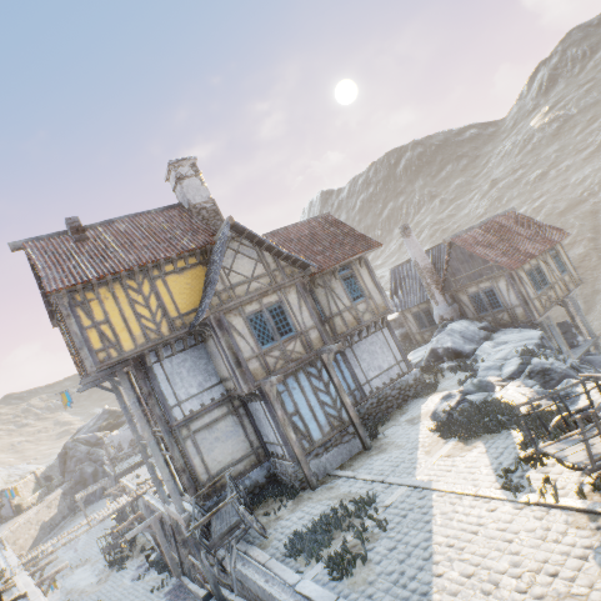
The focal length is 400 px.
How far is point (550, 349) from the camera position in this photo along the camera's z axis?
1881 cm

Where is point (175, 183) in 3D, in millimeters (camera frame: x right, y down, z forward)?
(-5975, -5567, 18569)

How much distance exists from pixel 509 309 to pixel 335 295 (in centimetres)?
1124

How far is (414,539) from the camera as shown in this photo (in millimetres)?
9017

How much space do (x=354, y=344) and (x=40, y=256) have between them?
44.0 ft

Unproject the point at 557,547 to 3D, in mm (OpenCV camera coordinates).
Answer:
(4370, 4234, 7177)

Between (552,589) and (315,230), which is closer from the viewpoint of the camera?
(552,589)

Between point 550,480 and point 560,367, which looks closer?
point 550,480

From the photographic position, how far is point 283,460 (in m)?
15.0

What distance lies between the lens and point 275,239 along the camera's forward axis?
19375 mm

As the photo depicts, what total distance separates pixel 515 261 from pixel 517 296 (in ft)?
6.23

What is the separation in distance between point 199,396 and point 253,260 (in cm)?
570

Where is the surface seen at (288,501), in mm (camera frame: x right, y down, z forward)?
(-476, 6891, 13706)

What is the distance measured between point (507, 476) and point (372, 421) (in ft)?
26.6

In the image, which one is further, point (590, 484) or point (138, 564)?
point (138, 564)

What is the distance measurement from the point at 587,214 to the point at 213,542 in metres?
59.6

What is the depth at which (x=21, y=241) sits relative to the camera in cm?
1493

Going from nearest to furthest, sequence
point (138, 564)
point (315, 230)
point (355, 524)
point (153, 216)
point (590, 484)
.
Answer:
point (590, 484) → point (355, 524) → point (153, 216) → point (315, 230) → point (138, 564)

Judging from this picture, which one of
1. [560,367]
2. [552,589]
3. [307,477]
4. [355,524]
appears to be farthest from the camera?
[560,367]

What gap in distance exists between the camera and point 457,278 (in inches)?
970

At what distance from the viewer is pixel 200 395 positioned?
15382 millimetres

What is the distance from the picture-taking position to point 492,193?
272 feet

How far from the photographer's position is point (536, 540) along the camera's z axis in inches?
297
